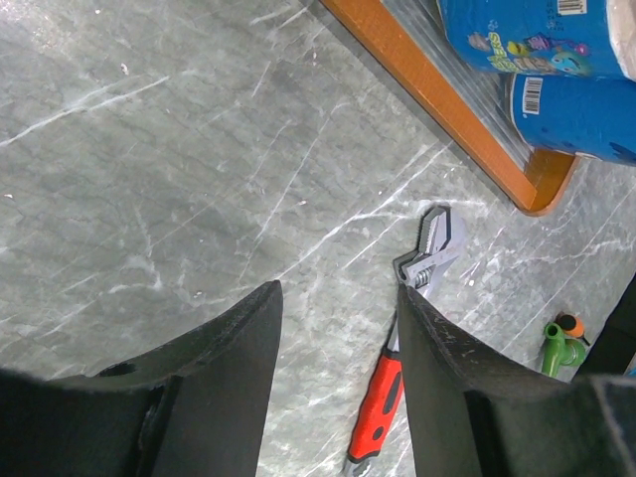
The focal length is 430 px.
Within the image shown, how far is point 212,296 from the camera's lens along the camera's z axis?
251 millimetres

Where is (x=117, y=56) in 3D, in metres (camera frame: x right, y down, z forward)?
(-0.084, -0.077, 0.188)

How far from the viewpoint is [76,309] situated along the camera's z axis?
21.3 centimetres

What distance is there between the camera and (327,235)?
11.11 inches

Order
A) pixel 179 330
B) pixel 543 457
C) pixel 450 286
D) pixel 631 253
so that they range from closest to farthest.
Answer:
1. pixel 543 457
2. pixel 179 330
3. pixel 450 286
4. pixel 631 253

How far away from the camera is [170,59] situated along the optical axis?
0.654 feet

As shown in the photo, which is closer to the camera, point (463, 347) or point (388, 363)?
point (463, 347)

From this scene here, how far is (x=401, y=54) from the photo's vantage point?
0.781 ft

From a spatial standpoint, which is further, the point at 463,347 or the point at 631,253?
the point at 631,253

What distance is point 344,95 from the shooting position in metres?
0.26

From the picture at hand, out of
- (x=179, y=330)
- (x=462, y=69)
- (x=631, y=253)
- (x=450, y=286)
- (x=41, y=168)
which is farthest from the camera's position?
(x=631, y=253)

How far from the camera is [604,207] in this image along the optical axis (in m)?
0.53

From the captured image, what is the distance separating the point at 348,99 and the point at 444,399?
8.55 inches

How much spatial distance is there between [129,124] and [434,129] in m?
0.20

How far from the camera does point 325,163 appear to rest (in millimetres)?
264

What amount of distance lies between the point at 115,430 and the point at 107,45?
0.588ft

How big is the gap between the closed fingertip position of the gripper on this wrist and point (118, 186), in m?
0.12

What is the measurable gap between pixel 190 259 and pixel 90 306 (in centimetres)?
5.1

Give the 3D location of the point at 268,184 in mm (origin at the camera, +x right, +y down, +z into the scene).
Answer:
(-27, -31, 247)

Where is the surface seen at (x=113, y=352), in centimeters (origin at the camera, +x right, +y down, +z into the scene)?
(-10.4, 5.9, 23.0)

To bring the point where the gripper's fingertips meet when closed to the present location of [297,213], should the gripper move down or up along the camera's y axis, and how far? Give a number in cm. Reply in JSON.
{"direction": "up", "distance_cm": 3.4}

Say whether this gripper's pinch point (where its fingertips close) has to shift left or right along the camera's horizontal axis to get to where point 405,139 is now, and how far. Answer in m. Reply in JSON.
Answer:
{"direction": "right", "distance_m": 0.054}

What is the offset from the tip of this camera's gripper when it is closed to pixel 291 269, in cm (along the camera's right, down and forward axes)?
(-2.4, 0.2, 12.6)

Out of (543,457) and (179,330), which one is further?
(179,330)

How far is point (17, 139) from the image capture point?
0.18 meters

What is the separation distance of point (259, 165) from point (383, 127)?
0.09 meters

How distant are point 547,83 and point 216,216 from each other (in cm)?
23.7
